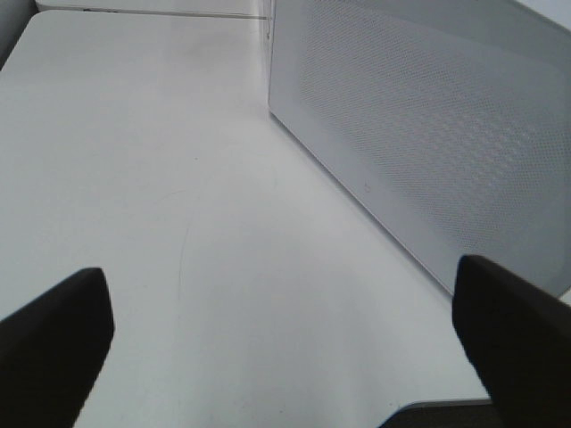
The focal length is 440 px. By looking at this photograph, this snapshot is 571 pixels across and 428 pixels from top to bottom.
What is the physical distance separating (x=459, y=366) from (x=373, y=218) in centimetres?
15.6

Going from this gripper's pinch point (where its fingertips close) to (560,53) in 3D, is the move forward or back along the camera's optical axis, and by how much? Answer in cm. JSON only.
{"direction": "forward", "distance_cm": 11.8}

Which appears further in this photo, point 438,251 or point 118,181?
point 118,181

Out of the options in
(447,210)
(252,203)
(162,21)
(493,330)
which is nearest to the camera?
(493,330)

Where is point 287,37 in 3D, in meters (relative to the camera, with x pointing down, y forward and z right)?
(-0.161, 0.451, 0.004)

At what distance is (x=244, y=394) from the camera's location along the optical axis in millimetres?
333

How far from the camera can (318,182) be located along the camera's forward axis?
479 mm

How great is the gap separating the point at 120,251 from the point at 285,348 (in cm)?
17.4

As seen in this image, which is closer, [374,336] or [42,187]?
[374,336]

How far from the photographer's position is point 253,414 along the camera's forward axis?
1.064 ft

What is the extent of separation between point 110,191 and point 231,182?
0.123 metres

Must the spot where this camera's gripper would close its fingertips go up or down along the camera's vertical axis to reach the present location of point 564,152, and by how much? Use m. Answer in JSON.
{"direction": "up", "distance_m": 0.056}

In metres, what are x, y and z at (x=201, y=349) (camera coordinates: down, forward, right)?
(0.123, 0.353, -0.066)

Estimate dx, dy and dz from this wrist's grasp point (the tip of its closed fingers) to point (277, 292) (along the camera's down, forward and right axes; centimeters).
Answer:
(5.5, 26.9, -0.5)

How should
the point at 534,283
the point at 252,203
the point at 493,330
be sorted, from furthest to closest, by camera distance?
the point at 252,203, the point at 534,283, the point at 493,330

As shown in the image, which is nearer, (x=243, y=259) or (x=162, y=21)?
(x=243, y=259)

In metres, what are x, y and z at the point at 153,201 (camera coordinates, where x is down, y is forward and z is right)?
(0.007, 0.445, -0.132)

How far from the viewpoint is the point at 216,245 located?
417 mm

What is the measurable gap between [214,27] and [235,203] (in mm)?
348

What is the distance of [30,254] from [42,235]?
2.1 centimetres

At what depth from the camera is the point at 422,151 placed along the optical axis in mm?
352

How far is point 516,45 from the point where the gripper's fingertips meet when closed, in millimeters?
226

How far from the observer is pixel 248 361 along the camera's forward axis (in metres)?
0.349

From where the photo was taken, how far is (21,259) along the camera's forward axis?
15.49 inches

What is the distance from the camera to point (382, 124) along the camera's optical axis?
380 millimetres

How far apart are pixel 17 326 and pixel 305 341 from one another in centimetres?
29.9

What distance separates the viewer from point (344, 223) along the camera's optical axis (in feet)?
1.458
